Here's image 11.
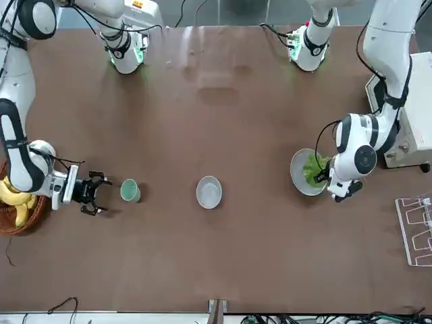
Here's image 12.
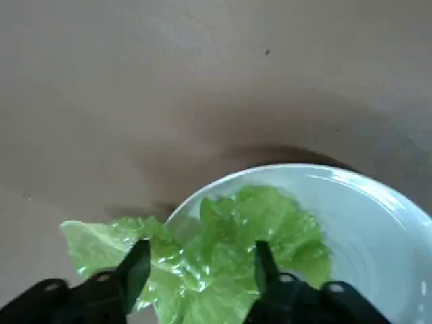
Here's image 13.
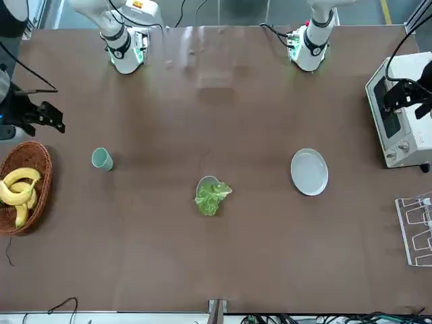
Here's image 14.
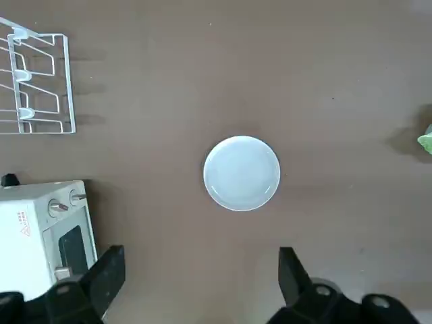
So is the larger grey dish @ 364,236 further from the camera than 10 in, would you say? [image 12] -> no
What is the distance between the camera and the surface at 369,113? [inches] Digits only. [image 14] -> 24.7
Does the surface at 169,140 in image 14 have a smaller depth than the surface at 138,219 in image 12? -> no
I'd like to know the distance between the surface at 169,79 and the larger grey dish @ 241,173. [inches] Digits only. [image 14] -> 11.2
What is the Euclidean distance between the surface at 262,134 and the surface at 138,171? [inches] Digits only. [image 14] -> 12.7
